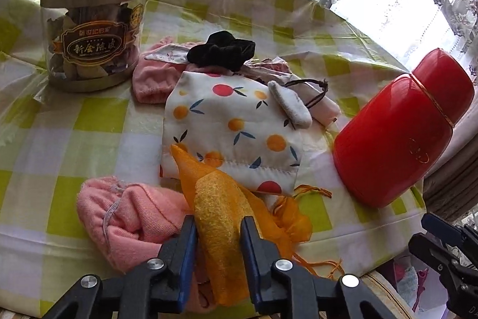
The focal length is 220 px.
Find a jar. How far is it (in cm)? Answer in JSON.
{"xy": [91, 6], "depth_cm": 15.1}
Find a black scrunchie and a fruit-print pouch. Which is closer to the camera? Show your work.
Black scrunchie: at (224, 50), depth ≈ 22.0 cm
Fruit-print pouch: at (228, 122), depth ≈ 19.4 cm
Comparison: 19.4 < 22.0
Answer: fruit-print pouch
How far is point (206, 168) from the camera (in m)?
0.14
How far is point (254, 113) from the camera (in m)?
0.20
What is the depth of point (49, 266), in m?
0.12
